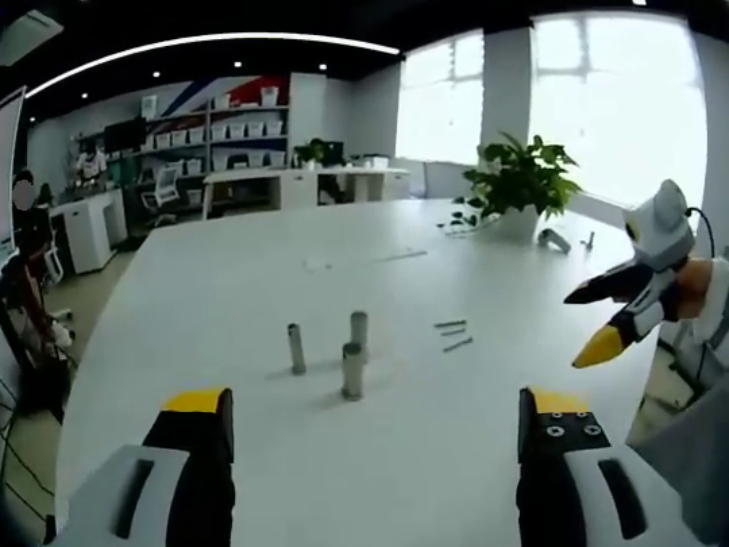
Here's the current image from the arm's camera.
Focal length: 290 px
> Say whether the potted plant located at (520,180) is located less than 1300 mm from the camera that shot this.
Yes
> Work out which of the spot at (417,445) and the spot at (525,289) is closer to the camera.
The spot at (417,445)
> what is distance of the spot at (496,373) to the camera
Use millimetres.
Approximately 313 mm
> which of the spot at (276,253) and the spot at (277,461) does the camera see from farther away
The spot at (276,253)
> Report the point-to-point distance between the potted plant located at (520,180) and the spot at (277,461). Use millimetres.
Approximately 935 mm
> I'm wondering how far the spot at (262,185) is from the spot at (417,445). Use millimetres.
Approximately 5037 mm
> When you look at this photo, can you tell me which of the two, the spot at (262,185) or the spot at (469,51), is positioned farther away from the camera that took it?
The spot at (262,185)
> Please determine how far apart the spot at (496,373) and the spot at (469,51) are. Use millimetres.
Approximately 3702 mm
